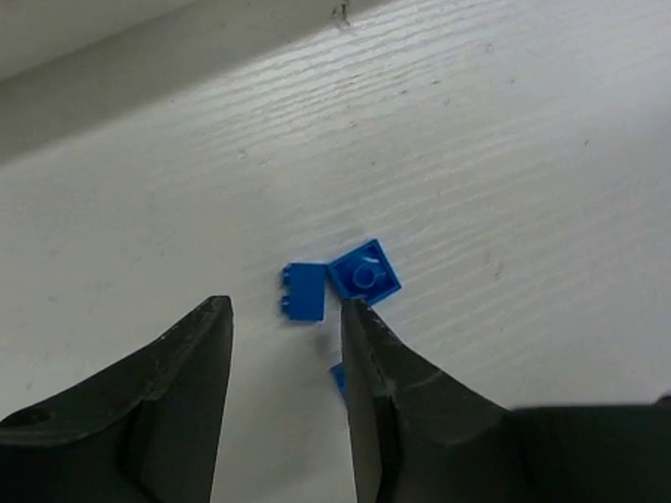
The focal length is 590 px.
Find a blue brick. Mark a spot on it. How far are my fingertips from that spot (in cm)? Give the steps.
Where the fingertips would meet: at (294, 311), depth ≈ 14.9 cm
Blue brick: at (362, 275), depth ≈ 16.2 cm
Forward = object depth − fingertip depth = 16.2 − 14.9 = 1.3 cm
Right of the fingertips ≈ 1.8 cm
Down from the fingertips ≈ -0.8 cm
Straight-line distance = √(forward² + right² + down²) = √(1.3² + 1.8² + (-0.8)²) = 2.4 cm
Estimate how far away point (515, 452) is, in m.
0.039
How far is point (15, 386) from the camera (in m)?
0.154
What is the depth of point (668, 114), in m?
0.181
